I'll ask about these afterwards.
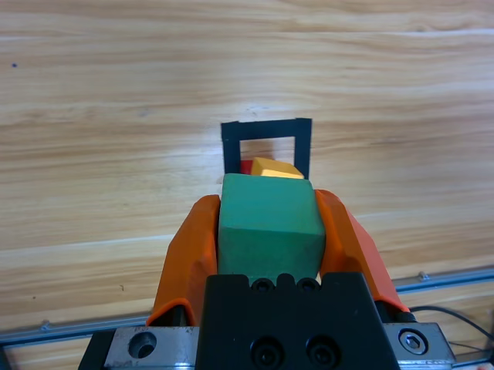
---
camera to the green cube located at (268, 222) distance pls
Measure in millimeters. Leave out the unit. 117
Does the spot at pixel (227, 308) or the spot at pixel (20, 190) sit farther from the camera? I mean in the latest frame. spot at pixel (20, 190)
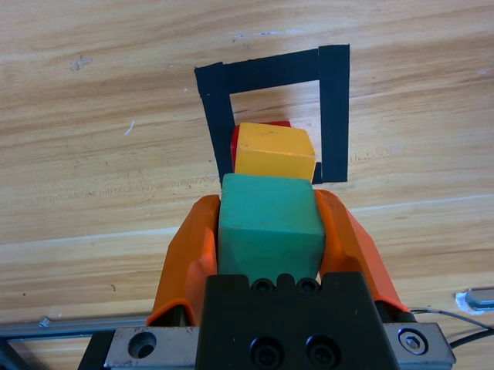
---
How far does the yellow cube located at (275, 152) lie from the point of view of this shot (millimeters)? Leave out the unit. 145
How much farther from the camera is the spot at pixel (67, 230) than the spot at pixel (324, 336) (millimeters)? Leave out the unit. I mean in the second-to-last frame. 279
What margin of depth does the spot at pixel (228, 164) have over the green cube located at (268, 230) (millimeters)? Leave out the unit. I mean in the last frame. 128
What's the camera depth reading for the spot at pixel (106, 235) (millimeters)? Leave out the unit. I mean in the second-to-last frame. 354
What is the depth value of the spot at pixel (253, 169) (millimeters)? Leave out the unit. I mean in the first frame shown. 300
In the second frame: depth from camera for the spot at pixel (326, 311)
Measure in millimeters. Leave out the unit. 71
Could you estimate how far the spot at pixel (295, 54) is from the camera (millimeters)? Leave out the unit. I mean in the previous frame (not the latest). 313
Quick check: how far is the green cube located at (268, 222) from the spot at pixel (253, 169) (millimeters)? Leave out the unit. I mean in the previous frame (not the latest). 186
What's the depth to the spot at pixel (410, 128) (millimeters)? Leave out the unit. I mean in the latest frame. 220
